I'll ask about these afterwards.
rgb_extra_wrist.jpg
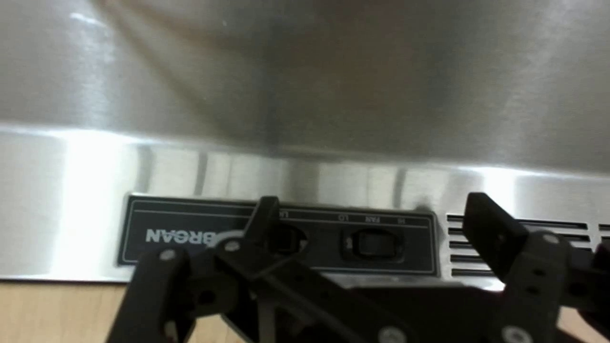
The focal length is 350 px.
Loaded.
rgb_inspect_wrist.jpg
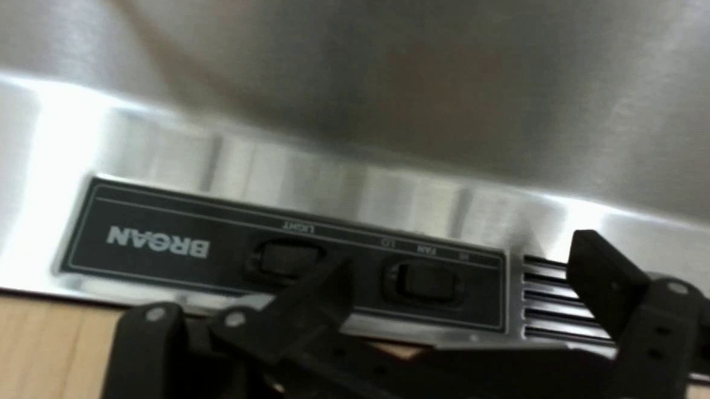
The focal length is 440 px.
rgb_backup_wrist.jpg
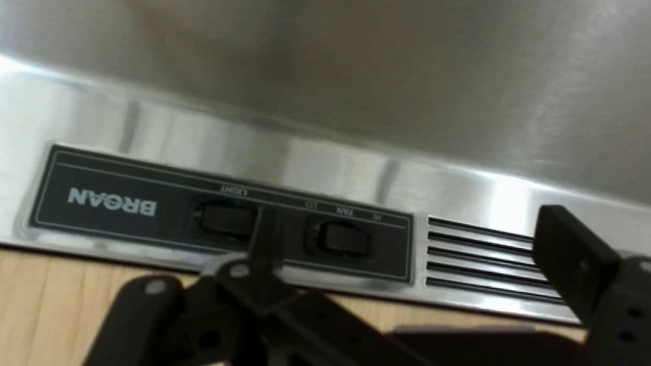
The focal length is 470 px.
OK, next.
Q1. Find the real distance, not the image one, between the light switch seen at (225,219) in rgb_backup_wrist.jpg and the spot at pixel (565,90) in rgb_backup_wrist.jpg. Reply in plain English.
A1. About 14 centimetres.

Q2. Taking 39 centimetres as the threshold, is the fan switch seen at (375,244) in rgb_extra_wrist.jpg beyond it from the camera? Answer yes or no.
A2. No.

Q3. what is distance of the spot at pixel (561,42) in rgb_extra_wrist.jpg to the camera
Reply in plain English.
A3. I'd estimate 12 centimetres.

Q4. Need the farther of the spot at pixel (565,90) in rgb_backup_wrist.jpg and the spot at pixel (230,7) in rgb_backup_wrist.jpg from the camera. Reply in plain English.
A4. Looks like the spot at pixel (565,90) in rgb_backup_wrist.jpg.

